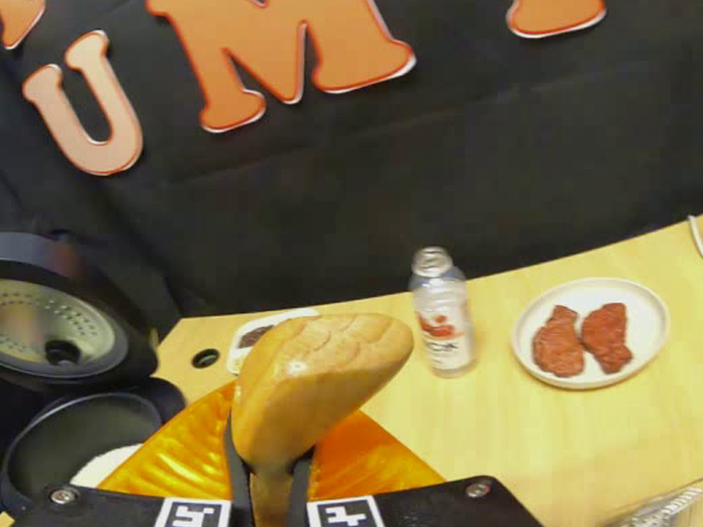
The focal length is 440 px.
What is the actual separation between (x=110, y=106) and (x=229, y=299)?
1.705 feet

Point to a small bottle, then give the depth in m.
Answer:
[444,310], 0.470 m

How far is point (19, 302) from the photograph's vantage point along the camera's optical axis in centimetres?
31.7

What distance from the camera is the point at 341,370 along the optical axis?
0.094m

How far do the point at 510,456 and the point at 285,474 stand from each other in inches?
15.20

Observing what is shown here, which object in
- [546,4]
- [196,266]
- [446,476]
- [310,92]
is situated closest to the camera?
[446,476]

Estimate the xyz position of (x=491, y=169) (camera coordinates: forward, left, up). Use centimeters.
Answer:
(63.5, -22.2, 15.4)

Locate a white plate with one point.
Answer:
[646, 310]

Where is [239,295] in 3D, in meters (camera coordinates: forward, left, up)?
(0.900, 0.233, -0.081)

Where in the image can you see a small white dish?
(261, 330)

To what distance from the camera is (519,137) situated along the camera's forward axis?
1.955 ft

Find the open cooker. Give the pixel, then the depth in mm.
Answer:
[45, 330], 359 mm

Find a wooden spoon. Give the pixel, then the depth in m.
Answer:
[322, 384], 0.093 m

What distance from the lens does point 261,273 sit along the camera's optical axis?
33.50 inches

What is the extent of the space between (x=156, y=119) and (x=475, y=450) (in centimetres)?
74.8

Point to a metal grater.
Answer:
[660, 526]

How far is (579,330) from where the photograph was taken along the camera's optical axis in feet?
1.636

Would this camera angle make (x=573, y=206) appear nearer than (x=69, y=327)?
No

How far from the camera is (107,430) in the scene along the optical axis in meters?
0.531

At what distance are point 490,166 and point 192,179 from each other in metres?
0.519

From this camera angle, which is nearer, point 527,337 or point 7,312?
point 7,312

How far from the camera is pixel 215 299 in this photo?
92.4 cm

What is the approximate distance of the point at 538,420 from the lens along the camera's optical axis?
1.382 ft
